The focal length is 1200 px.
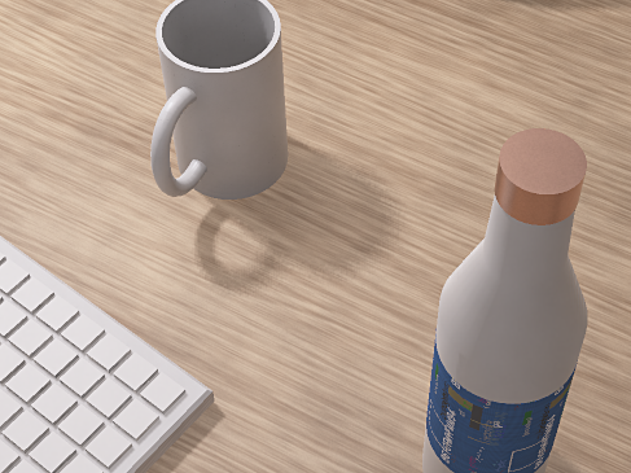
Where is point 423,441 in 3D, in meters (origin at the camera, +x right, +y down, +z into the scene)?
(0.054, 0.103, 0.601)

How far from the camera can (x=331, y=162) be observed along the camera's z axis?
71.3 cm

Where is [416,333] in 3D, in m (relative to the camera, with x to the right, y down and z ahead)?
(0.054, 0.052, 0.640)

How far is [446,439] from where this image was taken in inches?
20.94

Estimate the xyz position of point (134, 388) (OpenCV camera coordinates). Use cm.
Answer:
(-9.1, 7.6, 60.4)

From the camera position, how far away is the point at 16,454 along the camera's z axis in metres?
0.58

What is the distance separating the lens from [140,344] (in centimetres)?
62.3

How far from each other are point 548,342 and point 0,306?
0.31 metres

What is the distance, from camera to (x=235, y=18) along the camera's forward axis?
2.190 ft

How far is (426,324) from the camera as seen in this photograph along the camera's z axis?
2.109ft

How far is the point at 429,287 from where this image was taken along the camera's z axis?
2.157ft

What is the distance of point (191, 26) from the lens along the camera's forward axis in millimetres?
665

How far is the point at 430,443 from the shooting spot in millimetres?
555
